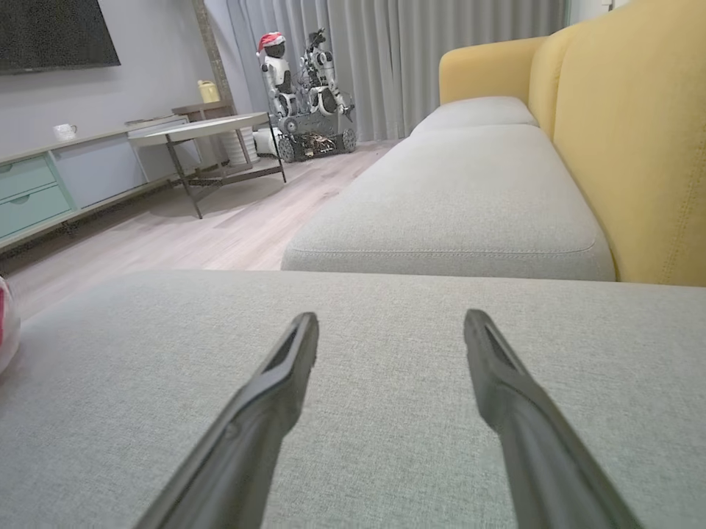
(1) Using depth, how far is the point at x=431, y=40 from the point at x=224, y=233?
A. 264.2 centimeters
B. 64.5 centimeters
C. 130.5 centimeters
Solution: A
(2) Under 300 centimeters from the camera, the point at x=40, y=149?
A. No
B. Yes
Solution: B
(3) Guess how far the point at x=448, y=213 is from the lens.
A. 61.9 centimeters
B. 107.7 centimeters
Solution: A
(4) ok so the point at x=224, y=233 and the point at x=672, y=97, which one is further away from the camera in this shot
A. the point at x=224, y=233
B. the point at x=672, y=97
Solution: A
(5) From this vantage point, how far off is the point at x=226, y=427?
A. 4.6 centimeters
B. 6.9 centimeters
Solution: B
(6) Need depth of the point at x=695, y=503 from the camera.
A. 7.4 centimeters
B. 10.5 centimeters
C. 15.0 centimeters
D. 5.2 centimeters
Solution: C
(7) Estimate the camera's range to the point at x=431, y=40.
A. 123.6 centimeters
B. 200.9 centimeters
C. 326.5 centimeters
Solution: C
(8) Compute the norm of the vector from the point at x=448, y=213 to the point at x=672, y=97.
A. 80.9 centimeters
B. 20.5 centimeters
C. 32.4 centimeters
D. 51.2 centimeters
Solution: C
